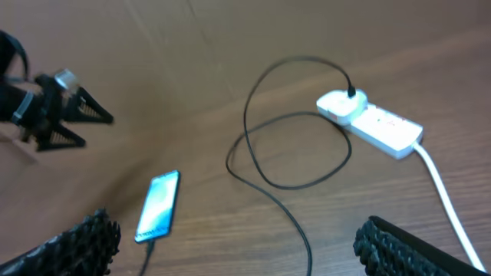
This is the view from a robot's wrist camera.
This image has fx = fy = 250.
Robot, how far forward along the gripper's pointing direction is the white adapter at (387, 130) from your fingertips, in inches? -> 12.1 in
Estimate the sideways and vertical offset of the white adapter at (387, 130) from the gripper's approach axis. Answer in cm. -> Right 23.6 cm and down 8.9 cm
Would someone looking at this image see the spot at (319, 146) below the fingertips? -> No
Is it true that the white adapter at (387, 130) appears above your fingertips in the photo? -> Yes
